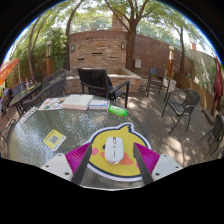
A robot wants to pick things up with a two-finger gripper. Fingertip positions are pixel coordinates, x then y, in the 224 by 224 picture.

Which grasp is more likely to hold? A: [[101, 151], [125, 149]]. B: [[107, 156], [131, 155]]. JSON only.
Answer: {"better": "A", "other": "finger_hits_object"}

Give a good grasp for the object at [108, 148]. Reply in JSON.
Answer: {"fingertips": [[101, 149], [125, 150]]}

